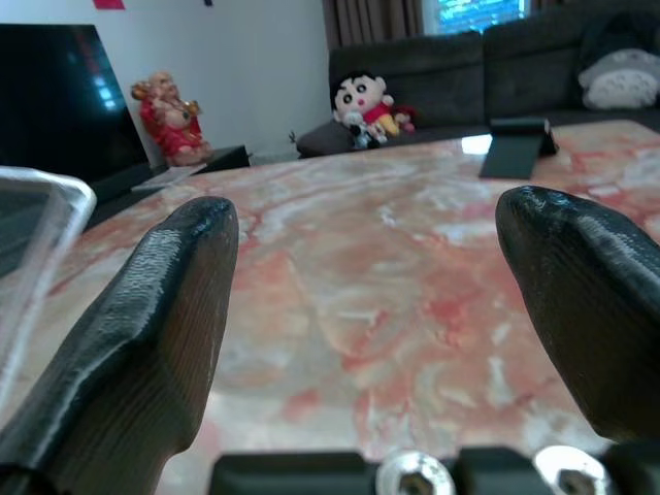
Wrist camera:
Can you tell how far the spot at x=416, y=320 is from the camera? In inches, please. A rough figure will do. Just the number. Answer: 13
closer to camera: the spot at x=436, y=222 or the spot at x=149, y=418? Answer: spot at x=149, y=418
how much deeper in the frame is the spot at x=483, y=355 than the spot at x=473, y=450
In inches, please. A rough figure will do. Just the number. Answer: 9
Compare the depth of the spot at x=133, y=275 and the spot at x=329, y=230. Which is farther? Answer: spot at x=329, y=230
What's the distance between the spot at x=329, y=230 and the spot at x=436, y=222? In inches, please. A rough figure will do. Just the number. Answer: 5
